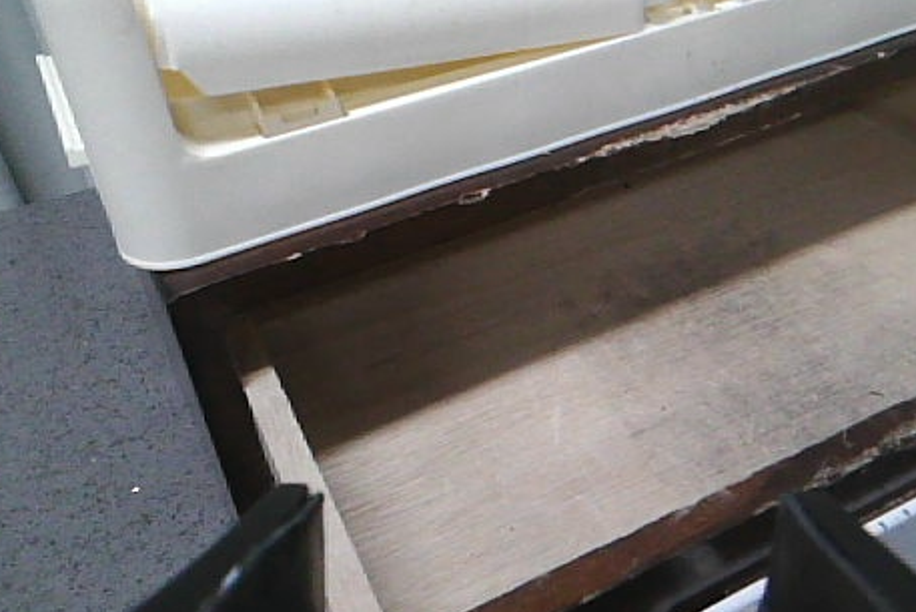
Prompt: Pulling the drawer at (668, 340) toward the side edge of the photo it's farthest from: left or right? Return JSON.
Response: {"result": "left"}

Prompt: If this photo were flipped horizontally, which side would the drawer at (668, 340) be on, left or right? Return JSON.
Response: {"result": "left"}

